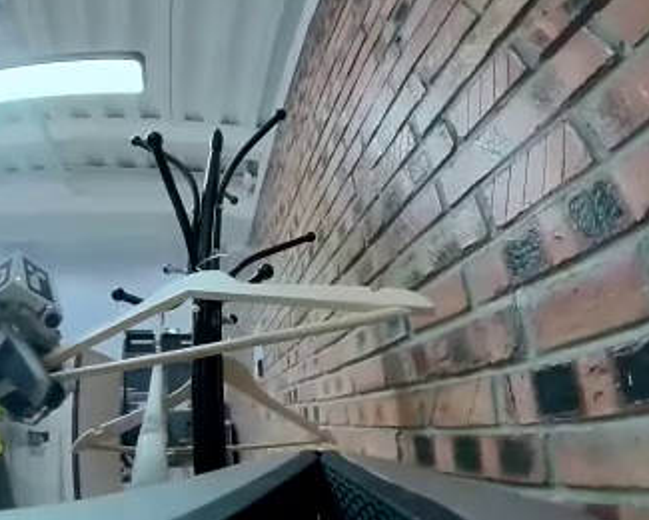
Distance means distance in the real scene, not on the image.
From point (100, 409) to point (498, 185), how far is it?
11.162 feet

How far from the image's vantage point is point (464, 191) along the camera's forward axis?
13.14 inches

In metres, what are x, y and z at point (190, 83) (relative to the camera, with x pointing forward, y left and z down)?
(1.639, 0.785, -1.081)

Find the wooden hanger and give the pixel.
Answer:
(260, 291)

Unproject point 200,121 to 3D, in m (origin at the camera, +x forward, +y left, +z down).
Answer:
(1.894, 0.814, -0.947)

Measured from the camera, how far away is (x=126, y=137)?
5.583 feet

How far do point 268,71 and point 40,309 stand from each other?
1821mm

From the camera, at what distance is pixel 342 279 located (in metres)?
0.638

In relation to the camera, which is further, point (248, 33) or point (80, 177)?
point (80, 177)

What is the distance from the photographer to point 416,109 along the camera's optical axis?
42.8 centimetres

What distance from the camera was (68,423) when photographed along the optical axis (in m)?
1.999

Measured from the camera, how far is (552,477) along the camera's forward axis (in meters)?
0.181

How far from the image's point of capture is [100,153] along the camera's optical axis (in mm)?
1891

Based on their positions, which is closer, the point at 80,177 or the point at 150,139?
the point at 150,139

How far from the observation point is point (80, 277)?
4.334 m

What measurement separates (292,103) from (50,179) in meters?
2.031

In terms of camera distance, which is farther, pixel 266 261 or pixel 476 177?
pixel 266 261

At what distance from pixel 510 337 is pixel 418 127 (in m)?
0.315
